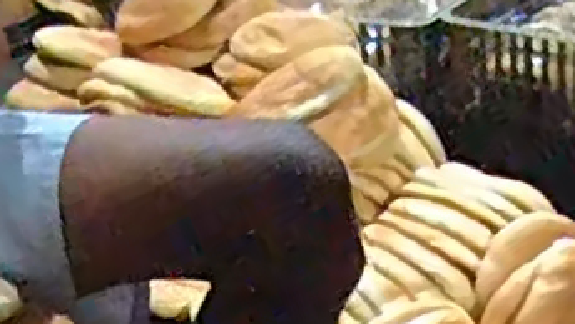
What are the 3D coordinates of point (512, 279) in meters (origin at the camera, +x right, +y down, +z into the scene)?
(0.213, 0.111, 0.962)

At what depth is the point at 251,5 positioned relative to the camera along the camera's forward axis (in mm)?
1300

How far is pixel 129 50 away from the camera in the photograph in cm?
128.9

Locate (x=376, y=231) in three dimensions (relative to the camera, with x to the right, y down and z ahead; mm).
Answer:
(91, 70, 1042)

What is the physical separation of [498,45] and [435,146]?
0.361 metres

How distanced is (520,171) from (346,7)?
0.442 metres

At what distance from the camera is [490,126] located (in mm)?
1556

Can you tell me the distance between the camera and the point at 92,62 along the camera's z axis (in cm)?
124.1

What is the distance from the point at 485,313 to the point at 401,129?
0.927 feet

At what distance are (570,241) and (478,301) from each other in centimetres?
11.4

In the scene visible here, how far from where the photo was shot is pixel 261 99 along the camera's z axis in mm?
1130

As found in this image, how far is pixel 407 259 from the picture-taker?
1.002 meters

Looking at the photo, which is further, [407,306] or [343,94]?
[343,94]

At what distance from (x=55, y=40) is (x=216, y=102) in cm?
23.6

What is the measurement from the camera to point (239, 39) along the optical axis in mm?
1267

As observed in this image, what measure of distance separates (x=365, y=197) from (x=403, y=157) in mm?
73

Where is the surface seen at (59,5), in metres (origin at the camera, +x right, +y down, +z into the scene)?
(-0.491, -0.337, 2.256)

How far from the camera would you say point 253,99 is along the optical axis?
113.9 cm

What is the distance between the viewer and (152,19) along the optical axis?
129.2 cm
